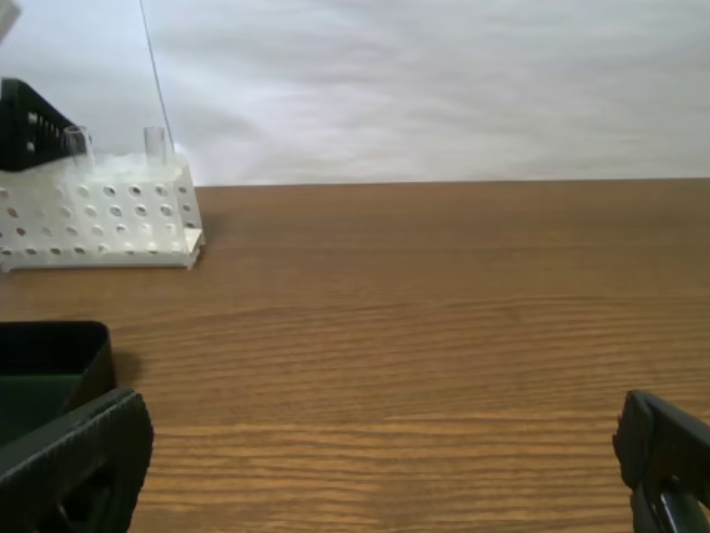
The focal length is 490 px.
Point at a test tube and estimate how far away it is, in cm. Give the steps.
Pixel: (77, 135)
Endpoints: (75, 127), (83, 169)
Size in pixels = √((83 − 75)² + (169 − 127)²) = 43 px
Actual size ≈ 3.8 cm
Depth = focal length × actual size ÷ size in pixels = 490 × 3.8 ÷ 43 = 43.3 cm
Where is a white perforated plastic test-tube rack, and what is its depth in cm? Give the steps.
Pixel: (107, 215)
Endpoints: (79, 167), (82, 267)
Size in pixels = √((82 − 79)² + (267 − 167)²) = 100 px
Actual size ≈ 9.5 cm
Depth = focal length × actual size ÷ size in pixels = 490 × 9.5 ÷ 100 = 46.5 cm
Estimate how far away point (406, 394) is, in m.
0.33
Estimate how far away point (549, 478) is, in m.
0.28
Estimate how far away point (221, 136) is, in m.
0.59
